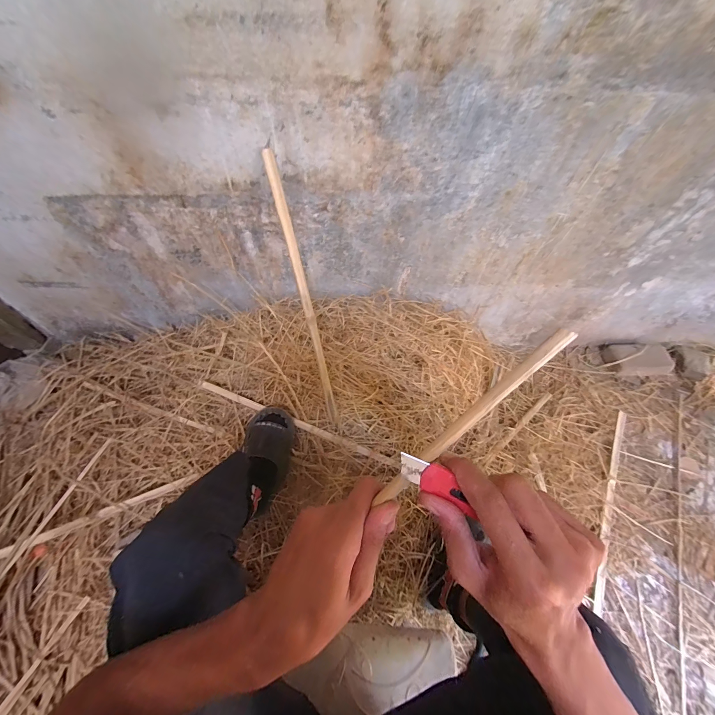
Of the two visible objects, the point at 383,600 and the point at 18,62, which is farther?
the point at 383,600

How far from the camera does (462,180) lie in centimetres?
65.6

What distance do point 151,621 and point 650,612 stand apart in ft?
3.602

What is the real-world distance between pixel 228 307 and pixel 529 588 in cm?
96.1

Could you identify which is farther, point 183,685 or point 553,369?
point 553,369

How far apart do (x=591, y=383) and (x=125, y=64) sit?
1.434m

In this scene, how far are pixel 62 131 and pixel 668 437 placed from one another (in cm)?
174.4

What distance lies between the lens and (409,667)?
1.745ft

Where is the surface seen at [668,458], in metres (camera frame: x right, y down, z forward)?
(0.968, 0.314, 0.957)

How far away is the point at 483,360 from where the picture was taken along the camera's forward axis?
3.072 feet

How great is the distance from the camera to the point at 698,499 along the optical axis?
0.898m

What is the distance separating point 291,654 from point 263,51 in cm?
74.3

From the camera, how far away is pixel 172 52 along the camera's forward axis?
474 millimetres

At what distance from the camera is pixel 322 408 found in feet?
2.919

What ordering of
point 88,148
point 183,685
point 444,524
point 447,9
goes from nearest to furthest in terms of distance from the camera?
point 444,524, point 183,685, point 447,9, point 88,148

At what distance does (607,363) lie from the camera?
1.107m

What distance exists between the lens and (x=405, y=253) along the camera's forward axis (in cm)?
81.5

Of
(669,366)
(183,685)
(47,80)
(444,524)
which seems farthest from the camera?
(669,366)

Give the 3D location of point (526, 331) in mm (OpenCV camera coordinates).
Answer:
(604, -93, 1097)

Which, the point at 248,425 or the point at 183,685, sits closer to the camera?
the point at 183,685

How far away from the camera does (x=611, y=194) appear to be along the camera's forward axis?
0.677 meters

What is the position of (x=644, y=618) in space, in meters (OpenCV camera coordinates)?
(0.703, 0.639, 0.753)

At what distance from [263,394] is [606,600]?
41.27 inches
